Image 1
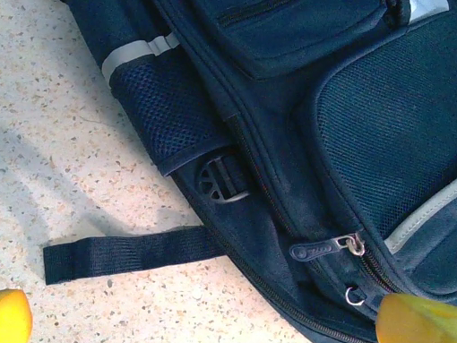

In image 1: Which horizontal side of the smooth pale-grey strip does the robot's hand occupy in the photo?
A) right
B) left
A)
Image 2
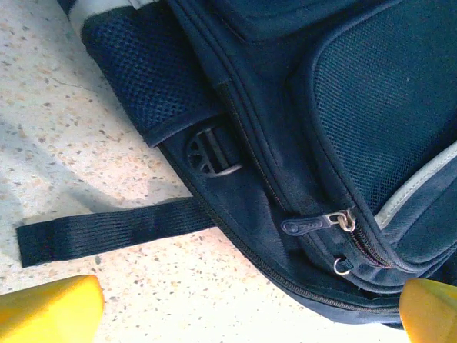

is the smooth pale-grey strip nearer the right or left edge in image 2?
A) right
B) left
A)
